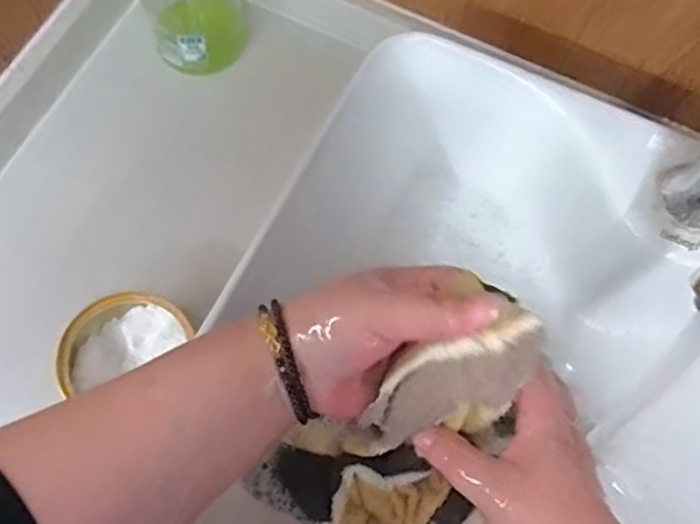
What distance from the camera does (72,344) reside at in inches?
18.27

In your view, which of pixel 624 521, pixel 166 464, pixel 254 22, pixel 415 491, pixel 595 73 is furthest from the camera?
pixel 254 22

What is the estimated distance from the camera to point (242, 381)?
0.300m

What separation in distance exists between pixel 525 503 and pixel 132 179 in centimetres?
44.1

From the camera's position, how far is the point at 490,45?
0.584 metres

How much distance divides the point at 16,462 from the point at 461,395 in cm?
20.1

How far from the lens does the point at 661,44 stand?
51.3 centimetres

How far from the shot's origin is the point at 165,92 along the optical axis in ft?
2.018

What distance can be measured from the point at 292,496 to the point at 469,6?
418mm

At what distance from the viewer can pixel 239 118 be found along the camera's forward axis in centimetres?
62.1

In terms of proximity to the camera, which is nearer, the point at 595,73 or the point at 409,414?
the point at 409,414

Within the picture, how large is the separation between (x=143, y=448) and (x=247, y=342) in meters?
0.067

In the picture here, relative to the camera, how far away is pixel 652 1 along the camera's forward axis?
49.1 cm

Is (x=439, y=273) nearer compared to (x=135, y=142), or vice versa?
(x=439, y=273)

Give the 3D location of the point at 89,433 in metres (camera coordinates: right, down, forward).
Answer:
(-0.115, 0.076, 0.275)

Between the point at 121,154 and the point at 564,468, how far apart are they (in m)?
0.460

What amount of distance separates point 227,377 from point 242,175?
34.0cm

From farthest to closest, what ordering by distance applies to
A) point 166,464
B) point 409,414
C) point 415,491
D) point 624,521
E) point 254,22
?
point 254,22
point 624,521
point 415,491
point 409,414
point 166,464

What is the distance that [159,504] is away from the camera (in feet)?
0.931

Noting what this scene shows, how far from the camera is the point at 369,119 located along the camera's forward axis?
51.1cm

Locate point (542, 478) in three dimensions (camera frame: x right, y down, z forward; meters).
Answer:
(0.095, 0.108, 0.315)

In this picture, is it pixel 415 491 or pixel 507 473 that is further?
pixel 415 491

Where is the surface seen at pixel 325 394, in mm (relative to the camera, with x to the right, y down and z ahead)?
(-13, 66, 314)
